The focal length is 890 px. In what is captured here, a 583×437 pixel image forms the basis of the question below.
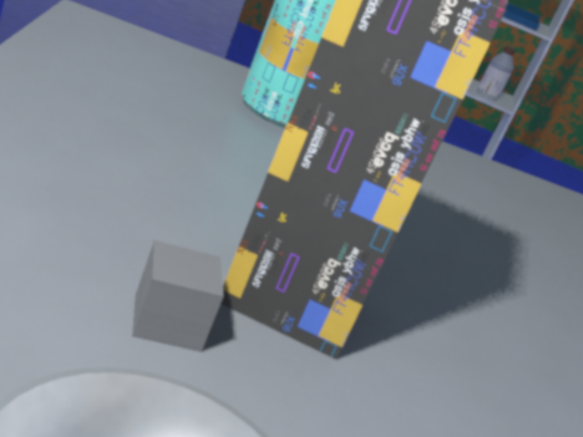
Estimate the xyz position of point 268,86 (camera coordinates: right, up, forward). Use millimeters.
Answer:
(-18, 102, 689)

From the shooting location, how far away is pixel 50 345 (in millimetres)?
388

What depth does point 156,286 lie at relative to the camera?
1.316ft

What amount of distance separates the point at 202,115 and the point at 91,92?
0.09m

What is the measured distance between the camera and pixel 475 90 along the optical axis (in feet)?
8.14

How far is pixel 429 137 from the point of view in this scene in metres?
0.40

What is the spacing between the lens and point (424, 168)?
0.41 metres

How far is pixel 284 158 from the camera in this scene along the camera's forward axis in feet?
1.39

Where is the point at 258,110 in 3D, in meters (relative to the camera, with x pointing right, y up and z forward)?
(-0.026, 0.085, 0.699)

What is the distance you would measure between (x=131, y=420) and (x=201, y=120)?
0.35 meters

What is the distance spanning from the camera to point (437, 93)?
1.288 feet

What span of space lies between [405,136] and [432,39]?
0.04m

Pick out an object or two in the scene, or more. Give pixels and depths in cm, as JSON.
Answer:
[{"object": "block", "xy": [177, 296], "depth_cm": 40.5}, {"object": "box", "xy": [361, 138], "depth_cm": 40.9}]

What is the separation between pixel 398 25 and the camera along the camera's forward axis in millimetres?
386

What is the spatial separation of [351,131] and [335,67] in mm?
30
